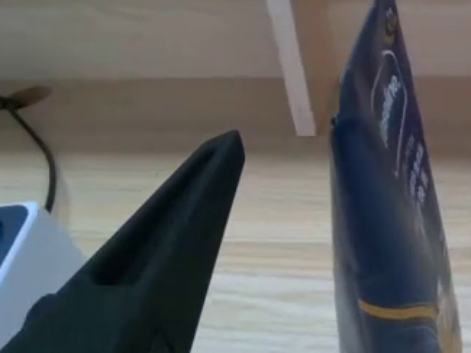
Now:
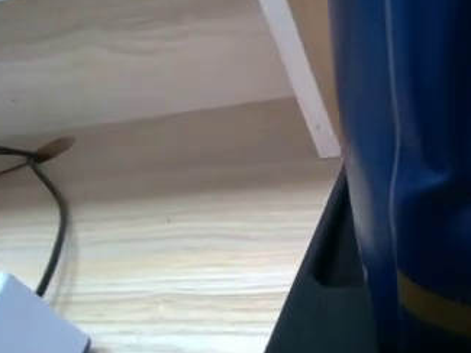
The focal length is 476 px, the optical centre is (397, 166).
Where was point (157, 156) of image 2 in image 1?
[141, 116]
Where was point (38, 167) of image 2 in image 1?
[17, 112]
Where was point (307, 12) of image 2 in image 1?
[303, 10]
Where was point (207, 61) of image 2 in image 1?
[196, 35]
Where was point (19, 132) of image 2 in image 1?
out of view
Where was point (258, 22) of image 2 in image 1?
[250, 7]
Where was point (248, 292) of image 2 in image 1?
[233, 241]
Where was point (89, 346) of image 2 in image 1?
hidden
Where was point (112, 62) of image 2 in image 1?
[101, 23]
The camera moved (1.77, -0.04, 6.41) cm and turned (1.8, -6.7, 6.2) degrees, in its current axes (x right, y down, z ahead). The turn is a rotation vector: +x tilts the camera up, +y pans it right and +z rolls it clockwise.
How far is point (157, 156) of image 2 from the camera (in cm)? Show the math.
In image 1: (141, 116)
Lens distortion: small
Without the rotation = (141, 116) rotated by (-1.8, 6.7, -6.2) degrees = (206, 157)
Parallax in x = 206 − 157 = 49 px
Pixels from centre = 206 − 397 = -191 px
Depth = (focal length × move right − pixels from centre × move ahead) / parallax = (476 × 1.77 − (-191) × 6.41) / 49 = (842.52 − (-1224.31)) / 49 = 2066.83 / 49 = 42.2 cm
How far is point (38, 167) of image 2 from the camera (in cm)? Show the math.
In image 1: (17, 112)
Lens distortion: too large to triangulate
Estimated depth ≈ 46.1 cm
